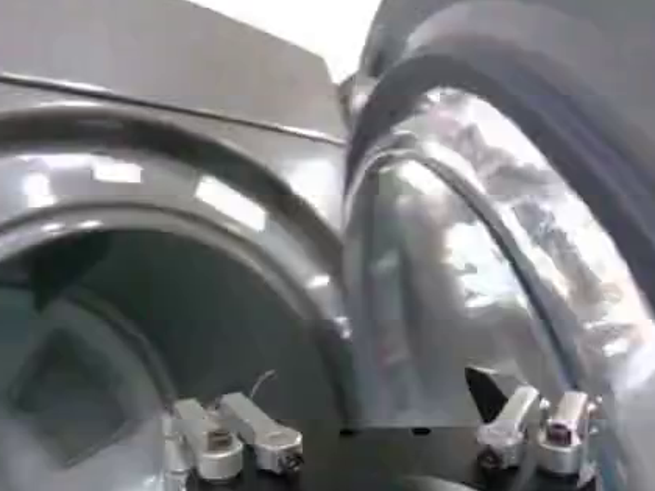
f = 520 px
Of the surface at column 281, row 56 and the surface at column 192, row 105, which sits deeper in the scene?
(A) the surface at column 281, row 56 (B) the surface at column 192, row 105

A

Looking at this photo, what's the depth of the surface at column 77, row 13?
(A) 0.84 m (B) 0.44 m

B

i need the depth for the surface at column 31, row 176
(A) 0.62 m (B) 0.40 m

B

Under 0.65 m from the camera, the surface at column 63, row 253?
(A) No (B) Yes

B

